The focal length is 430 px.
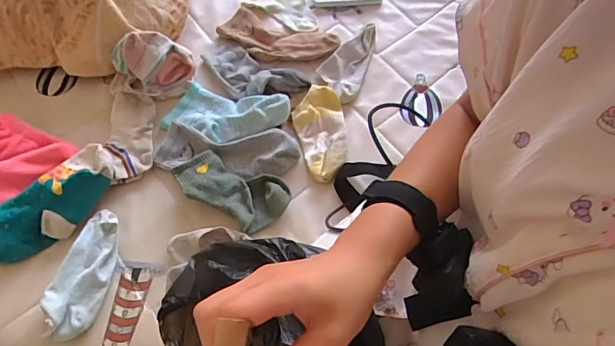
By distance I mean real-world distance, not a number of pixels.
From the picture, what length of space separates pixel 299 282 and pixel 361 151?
1.377 ft

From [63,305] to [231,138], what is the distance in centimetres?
31.6

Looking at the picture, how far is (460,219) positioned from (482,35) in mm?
160

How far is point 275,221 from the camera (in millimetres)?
620

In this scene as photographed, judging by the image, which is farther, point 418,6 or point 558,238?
point 418,6

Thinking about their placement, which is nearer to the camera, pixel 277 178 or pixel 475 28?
pixel 475 28

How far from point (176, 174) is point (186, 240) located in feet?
0.320

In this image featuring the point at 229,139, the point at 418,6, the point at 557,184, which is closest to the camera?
the point at 557,184

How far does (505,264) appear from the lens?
285 millimetres

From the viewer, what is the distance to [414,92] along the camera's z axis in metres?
0.729

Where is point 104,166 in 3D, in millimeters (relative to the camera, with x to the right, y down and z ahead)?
(-285, -9, 606)

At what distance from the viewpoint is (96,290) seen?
0.561 meters

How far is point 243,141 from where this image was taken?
65.0 cm

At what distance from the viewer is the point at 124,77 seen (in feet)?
2.315

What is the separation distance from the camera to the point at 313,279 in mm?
269

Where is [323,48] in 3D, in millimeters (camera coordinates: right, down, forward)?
(27, -214, 741)

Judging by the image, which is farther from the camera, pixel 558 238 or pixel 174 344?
pixel 174 344

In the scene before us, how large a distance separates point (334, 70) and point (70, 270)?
49.8cm

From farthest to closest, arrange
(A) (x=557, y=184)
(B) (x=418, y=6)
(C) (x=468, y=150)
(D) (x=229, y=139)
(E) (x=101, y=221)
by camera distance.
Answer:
(B) (x=418, y=6)
(D) (x=229, y=139)
(E) (x=101, y=221)
(C) (x=468, y=150)
(A) (x=557, y=184)

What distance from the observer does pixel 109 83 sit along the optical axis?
72.6 centimetres

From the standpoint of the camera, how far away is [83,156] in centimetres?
62.6

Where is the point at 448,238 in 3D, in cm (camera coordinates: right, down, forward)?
(11.1, 5.2, 33.9)

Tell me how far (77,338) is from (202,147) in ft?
0.994
